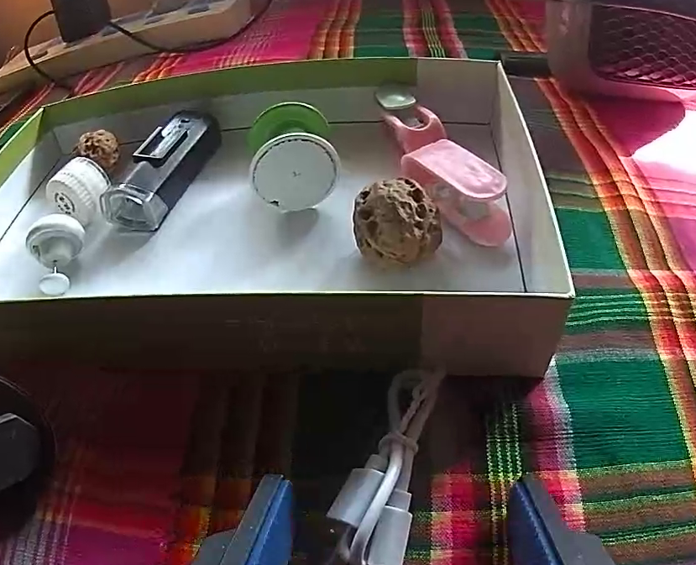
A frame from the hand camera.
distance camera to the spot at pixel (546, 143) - 232 millimeters
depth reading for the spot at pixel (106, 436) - 140 millimeters
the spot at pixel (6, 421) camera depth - 116 millimeters
